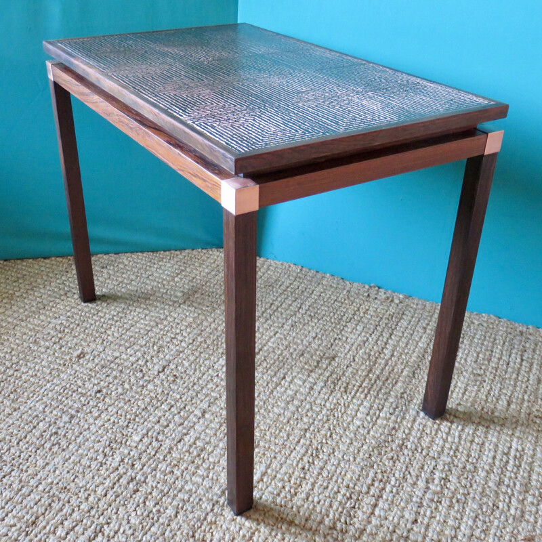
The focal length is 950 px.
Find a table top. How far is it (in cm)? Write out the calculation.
Pixel: (267, 95)
Endpoints: (47, 51), (505, 115)
Span in pixels = √((505 − 47)² + (115 − 51)²) = 462 px
Actual span ≈ 77.6 cm
Depth = focal length × actual span ÷ span in pixels = 950 × 77.6 ÷ 462 = 159.6 cm
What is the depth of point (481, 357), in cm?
202.9
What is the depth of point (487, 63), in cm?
189.9
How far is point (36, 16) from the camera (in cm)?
208.4
